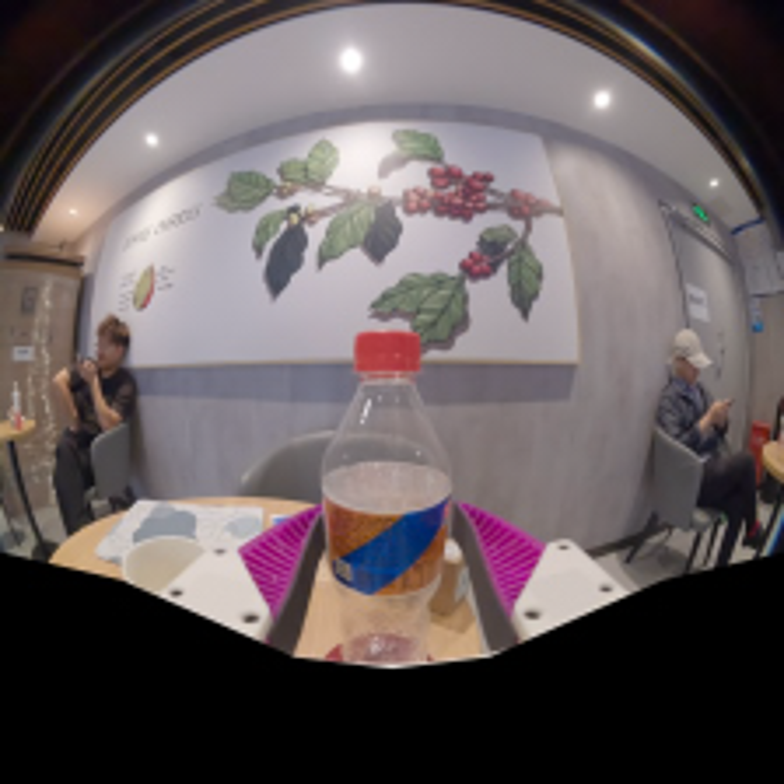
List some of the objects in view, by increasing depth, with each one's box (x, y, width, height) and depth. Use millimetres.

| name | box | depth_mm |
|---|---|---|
| paper placemat | [94, 500, 168, 64] | 370 |
| gray chair | [238, 430, 94, 74] | 1015 |
| botanical wall picture | [214, 130, 350, 220] | 1145 |

